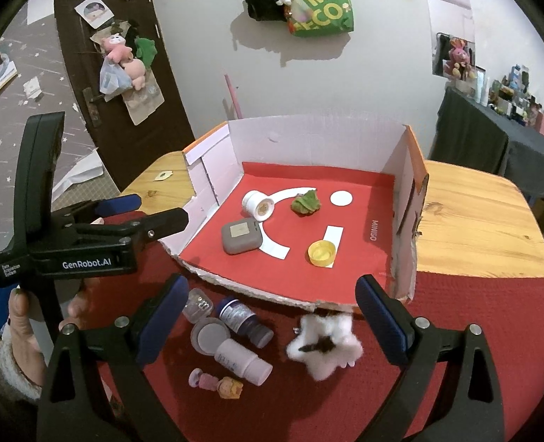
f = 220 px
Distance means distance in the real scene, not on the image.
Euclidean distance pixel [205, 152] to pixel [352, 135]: 20.9 cm.
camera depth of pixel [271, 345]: 18.0 cm.
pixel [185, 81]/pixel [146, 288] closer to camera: Pixel [146, 288].
